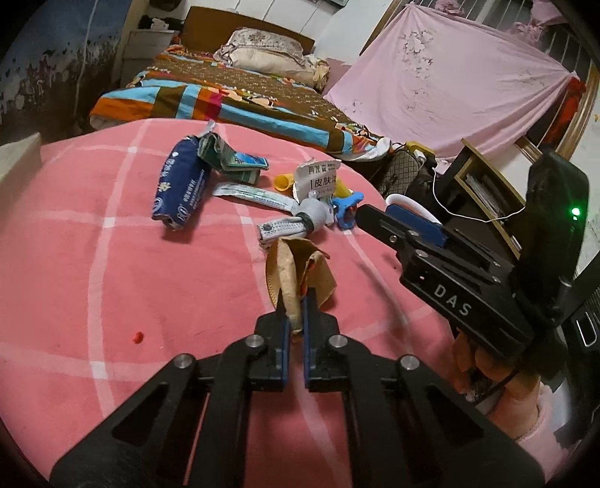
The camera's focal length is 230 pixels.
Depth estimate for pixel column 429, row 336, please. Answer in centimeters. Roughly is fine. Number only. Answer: 17
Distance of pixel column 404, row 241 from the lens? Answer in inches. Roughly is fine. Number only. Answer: 5
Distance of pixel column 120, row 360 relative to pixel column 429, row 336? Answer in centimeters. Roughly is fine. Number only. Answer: 23
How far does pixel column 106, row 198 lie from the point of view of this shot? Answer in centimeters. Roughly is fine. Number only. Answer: 13
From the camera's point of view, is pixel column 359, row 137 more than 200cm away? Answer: nope
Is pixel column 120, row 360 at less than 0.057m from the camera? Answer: nope
